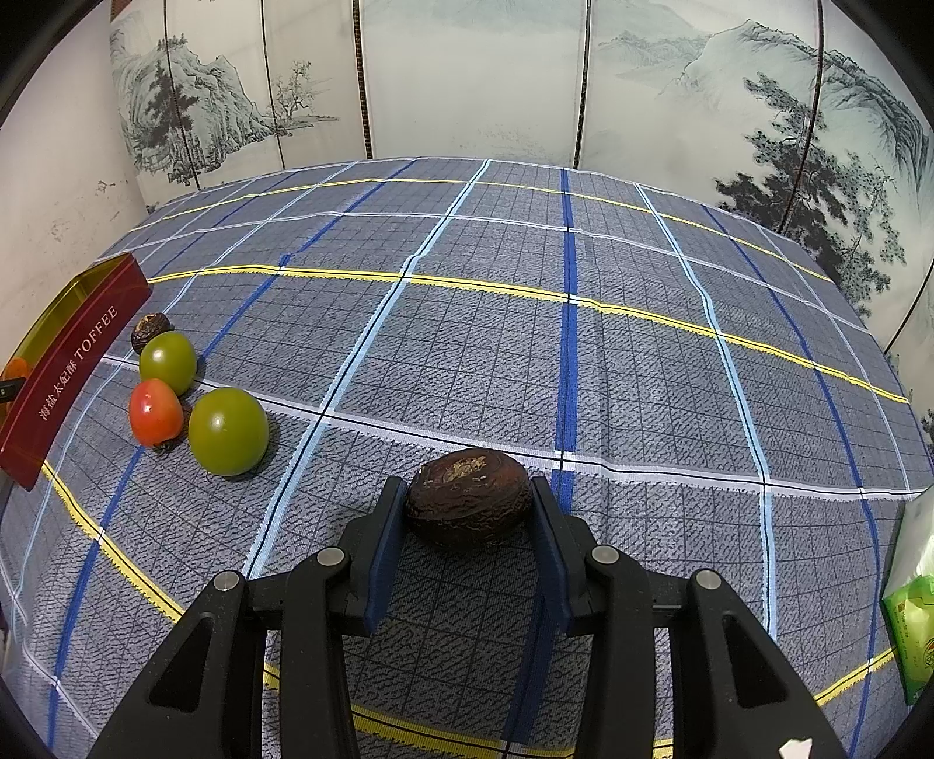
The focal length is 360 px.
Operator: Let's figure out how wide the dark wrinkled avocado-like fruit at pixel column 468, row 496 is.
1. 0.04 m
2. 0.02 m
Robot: 1
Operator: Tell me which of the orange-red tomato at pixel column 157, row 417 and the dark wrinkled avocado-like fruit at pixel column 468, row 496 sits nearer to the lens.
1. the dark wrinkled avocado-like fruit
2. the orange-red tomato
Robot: 1
